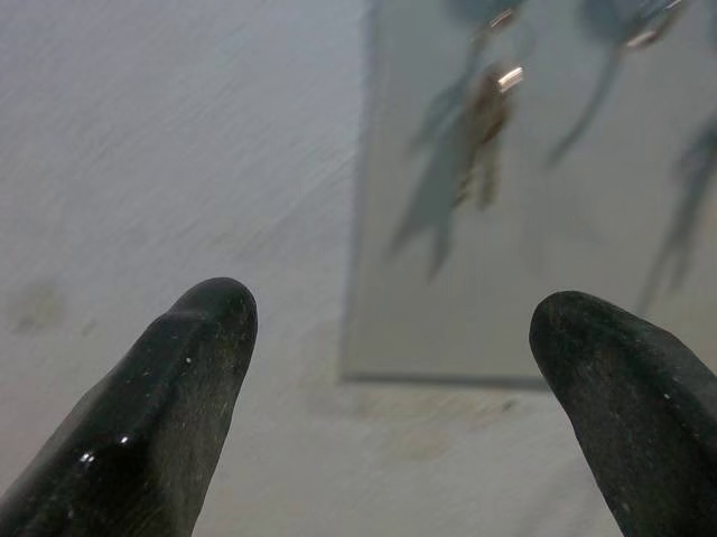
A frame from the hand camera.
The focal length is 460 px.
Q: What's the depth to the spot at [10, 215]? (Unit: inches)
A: 7.6 in
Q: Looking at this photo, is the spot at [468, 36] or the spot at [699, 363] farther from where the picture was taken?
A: the spot at [468, 36]
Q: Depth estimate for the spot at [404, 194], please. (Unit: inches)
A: 7.9 in
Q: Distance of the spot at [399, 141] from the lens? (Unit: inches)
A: 7.7 in
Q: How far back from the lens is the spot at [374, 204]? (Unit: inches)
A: 8.0 in
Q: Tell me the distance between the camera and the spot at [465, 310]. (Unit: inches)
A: 8.7 in
